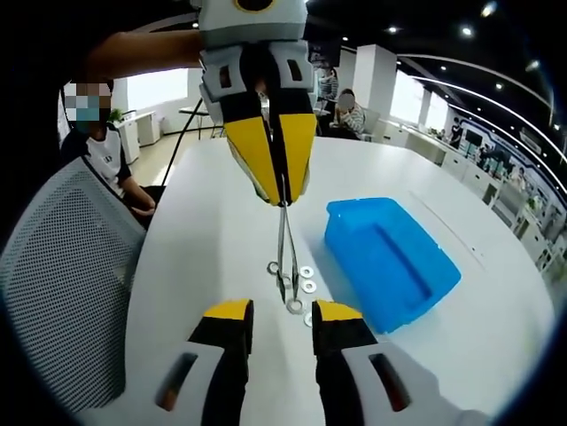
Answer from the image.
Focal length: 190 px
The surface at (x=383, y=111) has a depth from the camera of 3.42 meters.
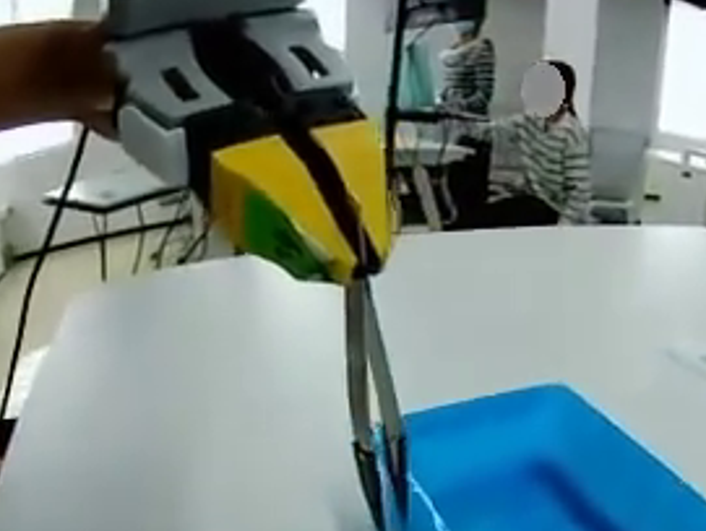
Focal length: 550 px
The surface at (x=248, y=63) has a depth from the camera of 0.19 meters.
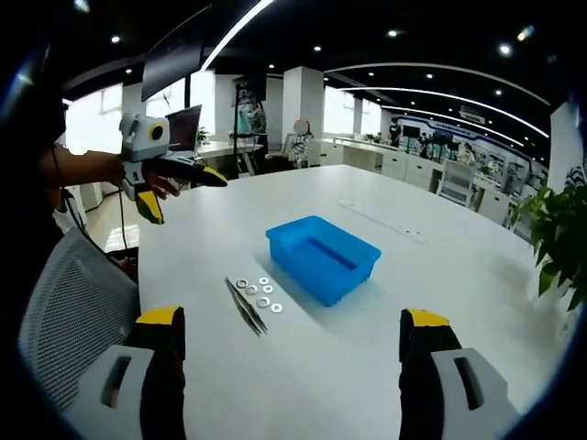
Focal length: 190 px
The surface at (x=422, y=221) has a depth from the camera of 0.52 meters.
